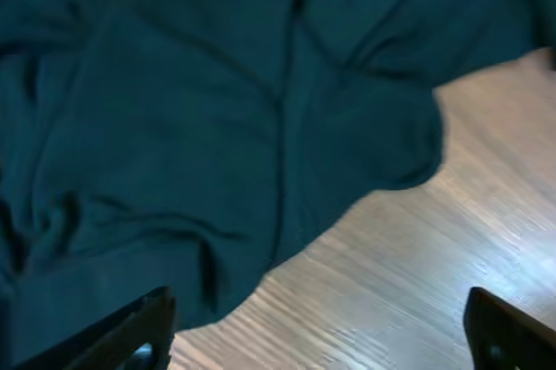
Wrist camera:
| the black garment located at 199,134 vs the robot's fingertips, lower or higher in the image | Higher |
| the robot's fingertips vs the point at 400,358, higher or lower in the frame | Higher |
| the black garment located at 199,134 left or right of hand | Left |
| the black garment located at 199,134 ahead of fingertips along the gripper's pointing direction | 4.6 inches |
